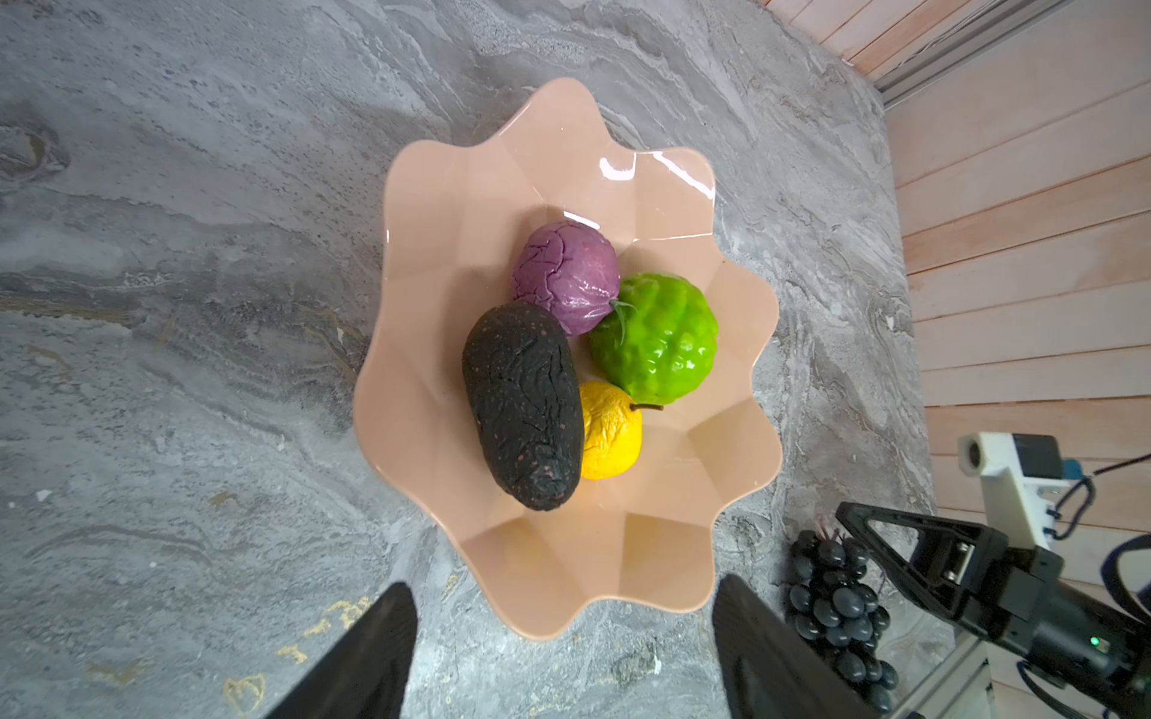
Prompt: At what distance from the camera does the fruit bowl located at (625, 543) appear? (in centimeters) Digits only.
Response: 22.5

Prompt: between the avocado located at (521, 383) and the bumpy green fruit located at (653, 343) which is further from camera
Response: bumpy green fruit

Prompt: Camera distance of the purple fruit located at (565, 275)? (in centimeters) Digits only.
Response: 20.1

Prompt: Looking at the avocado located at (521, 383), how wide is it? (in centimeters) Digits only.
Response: 4.7

